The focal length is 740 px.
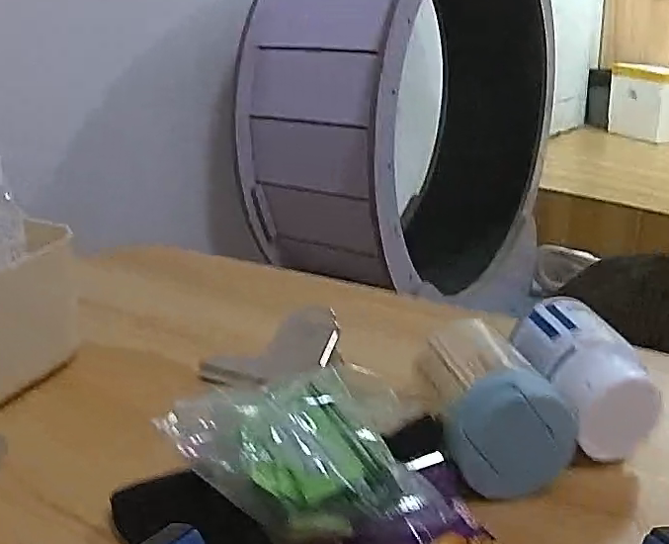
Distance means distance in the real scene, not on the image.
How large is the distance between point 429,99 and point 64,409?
1.623 m

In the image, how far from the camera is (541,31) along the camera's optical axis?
1571 mm

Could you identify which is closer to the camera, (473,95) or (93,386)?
(93,386)

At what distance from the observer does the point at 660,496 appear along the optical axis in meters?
0.275

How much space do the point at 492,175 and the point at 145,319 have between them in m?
1.402

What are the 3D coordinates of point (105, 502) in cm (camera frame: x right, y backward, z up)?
(-9.5, -28.1, -9.1)

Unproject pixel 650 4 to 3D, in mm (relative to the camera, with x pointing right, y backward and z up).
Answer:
(1449, -3120, 1310)

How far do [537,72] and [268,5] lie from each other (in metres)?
0.739

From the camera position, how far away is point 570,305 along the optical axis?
1.103 feet

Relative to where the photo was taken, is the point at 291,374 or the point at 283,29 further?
the point at 283,29

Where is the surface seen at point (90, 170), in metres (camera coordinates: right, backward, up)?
(-0.388, -1.126, 0.166)

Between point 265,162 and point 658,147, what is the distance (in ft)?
7.120

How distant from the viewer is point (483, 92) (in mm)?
1732

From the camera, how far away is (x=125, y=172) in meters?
1.189

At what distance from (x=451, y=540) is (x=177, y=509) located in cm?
10.2

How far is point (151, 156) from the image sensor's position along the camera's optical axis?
1232 millimetres

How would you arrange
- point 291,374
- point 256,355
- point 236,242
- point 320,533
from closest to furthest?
point 320,533 → point 291,374 → point 256,355 → point 236,242

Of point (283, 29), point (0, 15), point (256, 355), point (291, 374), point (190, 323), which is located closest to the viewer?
point (291, 374)

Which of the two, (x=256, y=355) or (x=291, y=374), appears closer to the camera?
(x=291, y=374)

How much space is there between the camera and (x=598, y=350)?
0.971 feet

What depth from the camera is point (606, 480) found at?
28.8 cm

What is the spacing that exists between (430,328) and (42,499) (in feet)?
0.781

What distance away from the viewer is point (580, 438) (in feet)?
0.931
